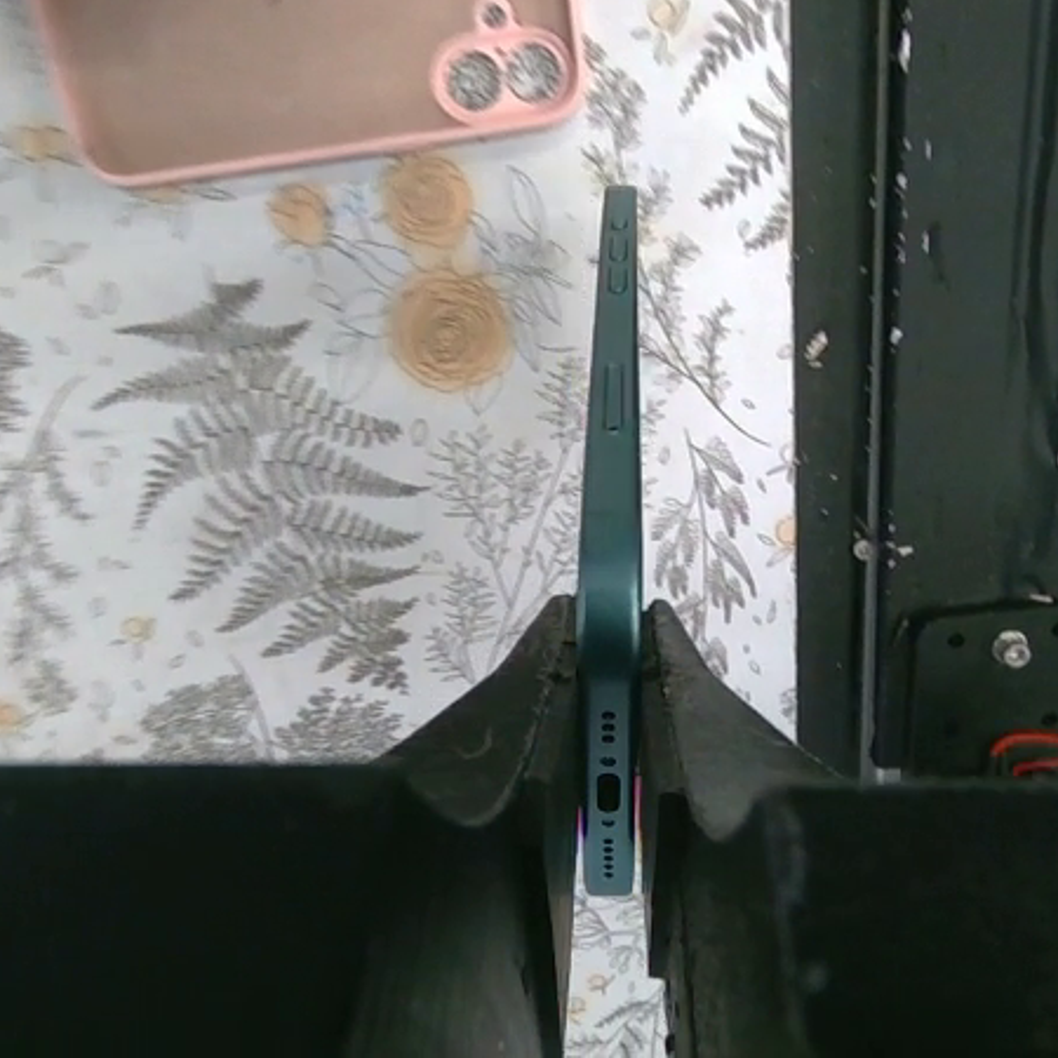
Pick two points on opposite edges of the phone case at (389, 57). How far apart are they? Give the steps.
True span ≈ 15.5 cm
Edge pixels: (50, 57), (581, 57)
Span in the image = 581 - 50 = 531 px
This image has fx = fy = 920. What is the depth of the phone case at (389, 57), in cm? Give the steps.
Distance from the camera = focal length × true span / span in the image = 920 × 15.5 / 531 = 26.9 cm
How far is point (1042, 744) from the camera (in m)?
0.366
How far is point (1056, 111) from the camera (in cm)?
28.5
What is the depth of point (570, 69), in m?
0.273
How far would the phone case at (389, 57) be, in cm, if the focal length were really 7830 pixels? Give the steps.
Distance from the camera = focal length × true span / span in the image = 7830 × 15.5 / 531 = 228.6 cm
